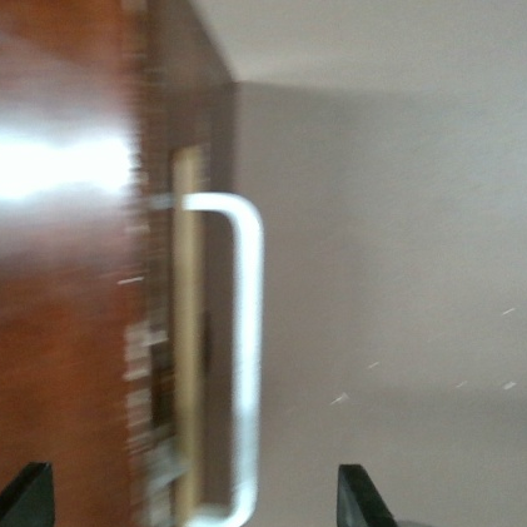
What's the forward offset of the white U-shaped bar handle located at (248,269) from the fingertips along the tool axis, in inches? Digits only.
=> 2.7
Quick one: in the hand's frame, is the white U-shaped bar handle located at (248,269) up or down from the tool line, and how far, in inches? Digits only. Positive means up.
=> 2.9
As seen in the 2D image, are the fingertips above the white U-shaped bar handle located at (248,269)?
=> no
